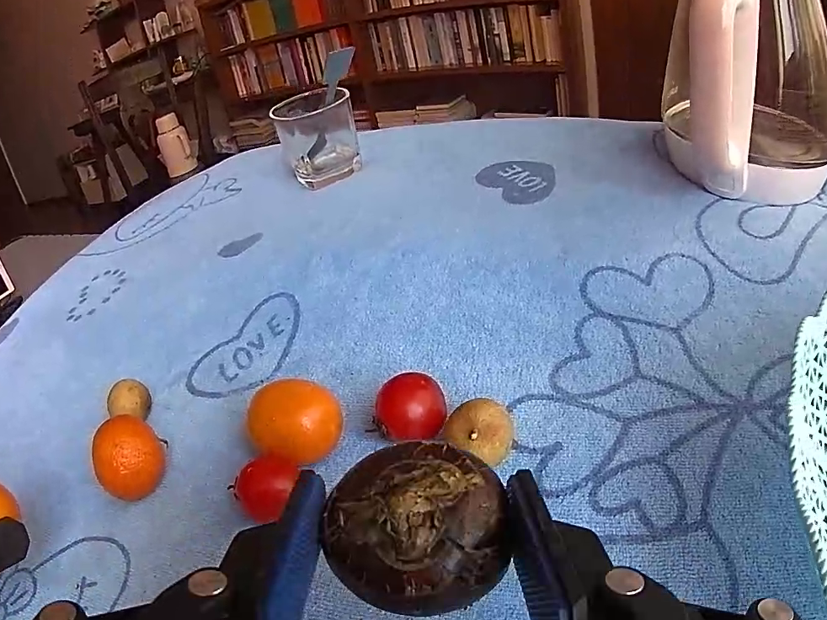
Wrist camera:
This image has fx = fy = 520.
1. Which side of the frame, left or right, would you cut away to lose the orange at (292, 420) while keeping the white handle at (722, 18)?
left
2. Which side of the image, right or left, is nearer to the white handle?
right
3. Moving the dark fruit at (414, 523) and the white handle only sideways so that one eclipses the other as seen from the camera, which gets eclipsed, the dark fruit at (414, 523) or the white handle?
the white handle
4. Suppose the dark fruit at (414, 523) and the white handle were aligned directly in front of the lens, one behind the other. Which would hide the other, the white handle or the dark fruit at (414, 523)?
the dark fruit
